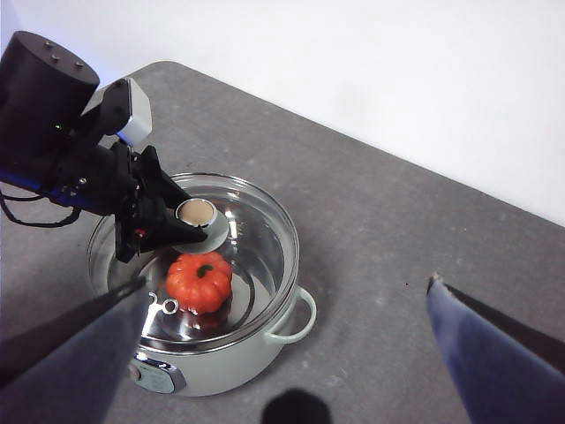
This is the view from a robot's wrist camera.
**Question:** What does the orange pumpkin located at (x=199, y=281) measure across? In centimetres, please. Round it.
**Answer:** 7 cm.

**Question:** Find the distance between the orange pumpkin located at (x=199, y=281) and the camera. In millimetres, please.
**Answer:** 472 mm.

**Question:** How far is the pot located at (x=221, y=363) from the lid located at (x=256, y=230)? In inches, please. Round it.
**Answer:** 7 in.

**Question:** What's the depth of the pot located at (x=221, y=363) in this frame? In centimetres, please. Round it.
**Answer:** 41 cm.

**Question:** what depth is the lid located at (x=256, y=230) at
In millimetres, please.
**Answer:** 541 mm.

